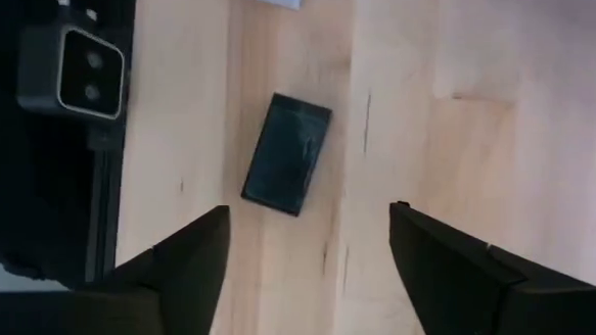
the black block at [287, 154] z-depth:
18.0 cm
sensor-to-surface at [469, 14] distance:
18.6 cm
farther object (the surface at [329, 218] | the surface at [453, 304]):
The surface at [329, 218]
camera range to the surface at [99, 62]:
18.1 cm
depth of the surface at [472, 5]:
18.6 cm
